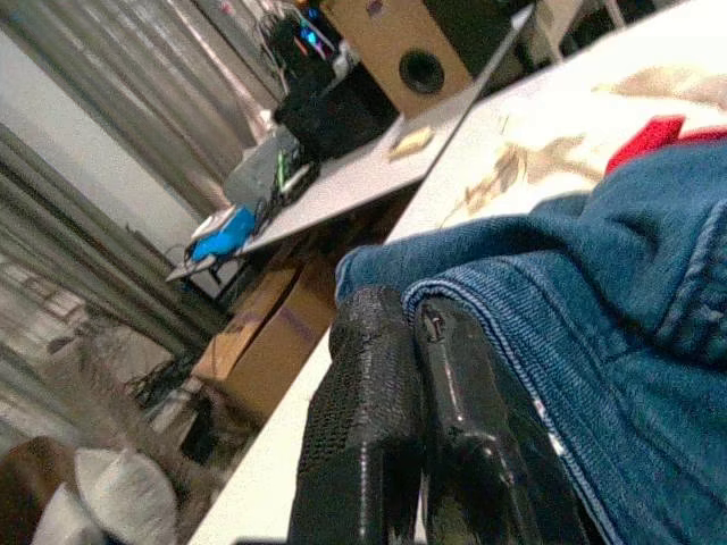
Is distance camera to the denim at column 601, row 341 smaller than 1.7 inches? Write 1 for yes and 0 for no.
0
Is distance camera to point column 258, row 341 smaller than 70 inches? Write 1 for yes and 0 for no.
1
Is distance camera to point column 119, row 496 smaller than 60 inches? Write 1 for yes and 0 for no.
1
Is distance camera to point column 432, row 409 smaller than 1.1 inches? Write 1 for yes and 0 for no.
0
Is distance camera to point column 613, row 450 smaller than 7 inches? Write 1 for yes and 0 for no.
1
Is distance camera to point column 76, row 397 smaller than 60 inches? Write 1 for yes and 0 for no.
1
